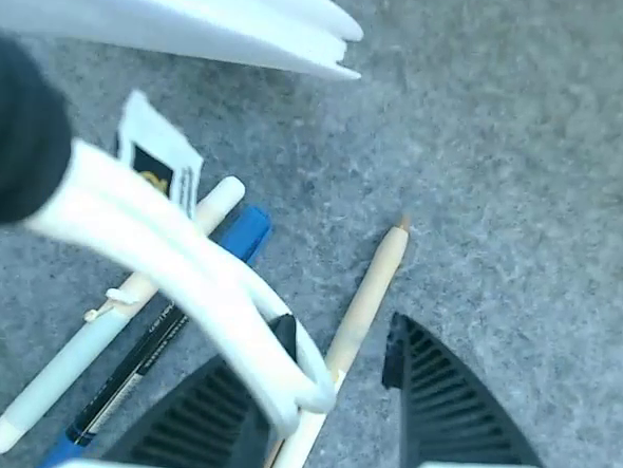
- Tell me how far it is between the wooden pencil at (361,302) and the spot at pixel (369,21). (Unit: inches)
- 5.3 inches.
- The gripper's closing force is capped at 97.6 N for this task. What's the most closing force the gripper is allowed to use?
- 97.6 N
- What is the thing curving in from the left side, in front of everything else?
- It is a looped, glossy white cord or tube with a dark, blurry end.
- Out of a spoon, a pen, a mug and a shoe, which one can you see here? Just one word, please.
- Pen
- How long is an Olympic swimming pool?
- 50 metres
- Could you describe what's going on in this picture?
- A gripper with dark, ridged fingers is reaching over a mottled grey surface where several pens or pencil-like sticks are lying. A looped white cord or tube hangs close to the camera, and a white object pokes in at the top.
